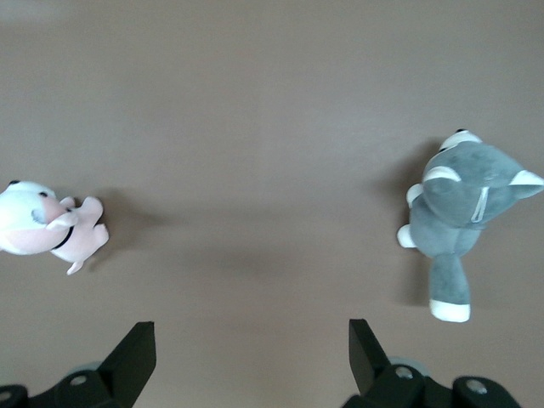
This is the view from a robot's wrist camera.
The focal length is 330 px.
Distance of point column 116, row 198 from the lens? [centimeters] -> 62.6 cm
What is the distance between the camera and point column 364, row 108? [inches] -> 22.0 in
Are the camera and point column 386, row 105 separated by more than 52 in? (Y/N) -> N
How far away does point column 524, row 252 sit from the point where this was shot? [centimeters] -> 55.5 cm
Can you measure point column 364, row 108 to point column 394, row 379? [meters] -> 0.521 m
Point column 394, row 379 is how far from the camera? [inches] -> 3.9 in
